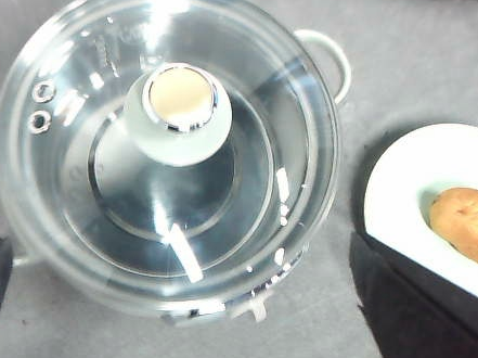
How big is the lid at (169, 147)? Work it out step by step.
True span ≈ 24.4 cm
Opposite edges: (25, 45), (305, 244)
Span in the image = √((305 - 25)² + (244 - 45)²) = 344 px
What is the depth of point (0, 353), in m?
0.420
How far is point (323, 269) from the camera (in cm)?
46.6
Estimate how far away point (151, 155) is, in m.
0.312
